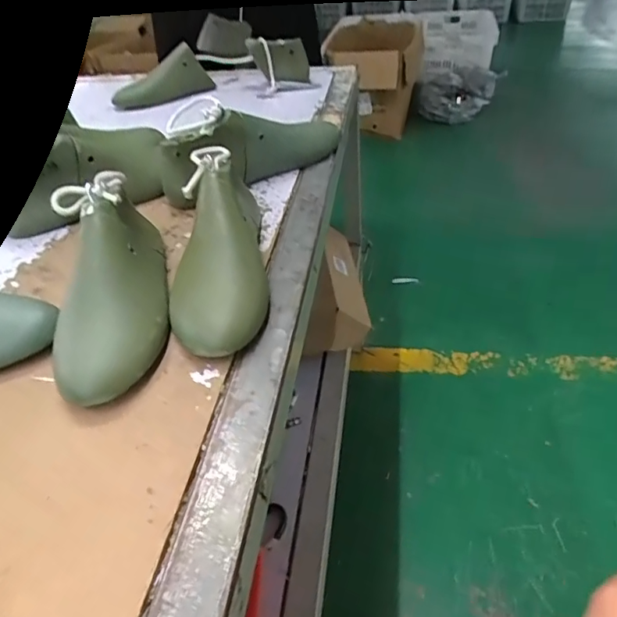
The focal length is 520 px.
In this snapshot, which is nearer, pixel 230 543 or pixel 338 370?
pixel 230 543

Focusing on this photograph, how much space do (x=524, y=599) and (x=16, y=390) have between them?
0.914m

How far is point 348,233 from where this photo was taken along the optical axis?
3.970 feet

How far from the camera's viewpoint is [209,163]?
0.470 meters

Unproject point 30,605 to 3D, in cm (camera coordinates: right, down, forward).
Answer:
(-14.3, 15.3, 27.0)

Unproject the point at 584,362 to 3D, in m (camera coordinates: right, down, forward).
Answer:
(0.727, 0.143, 1.377)

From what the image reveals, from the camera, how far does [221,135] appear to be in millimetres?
589

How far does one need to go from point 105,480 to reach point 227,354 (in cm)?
11.8

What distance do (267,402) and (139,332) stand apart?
115 millimetres

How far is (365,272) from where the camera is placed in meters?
1.297

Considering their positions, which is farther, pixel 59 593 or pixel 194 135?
pixel 194 135

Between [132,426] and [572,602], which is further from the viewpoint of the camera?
[572,602]

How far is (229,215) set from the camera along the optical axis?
1.492 feet

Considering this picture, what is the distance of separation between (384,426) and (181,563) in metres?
1.014

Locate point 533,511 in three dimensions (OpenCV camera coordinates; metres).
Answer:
(0.460, 0.414, 1.067)

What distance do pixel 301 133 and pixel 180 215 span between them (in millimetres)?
198

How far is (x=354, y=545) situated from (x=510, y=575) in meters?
0.322

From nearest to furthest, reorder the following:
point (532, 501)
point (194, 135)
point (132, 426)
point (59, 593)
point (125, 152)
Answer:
point (59, 593) < point (132, 426) < point (194, 135) < point (125, 152) < point (532, 501)

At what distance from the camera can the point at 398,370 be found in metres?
1.430

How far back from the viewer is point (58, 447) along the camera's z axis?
34.6cm

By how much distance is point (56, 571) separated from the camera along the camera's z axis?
0.282 m

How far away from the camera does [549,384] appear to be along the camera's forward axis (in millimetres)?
1272

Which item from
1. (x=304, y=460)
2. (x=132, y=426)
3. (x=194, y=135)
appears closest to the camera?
(x=132, y=426)
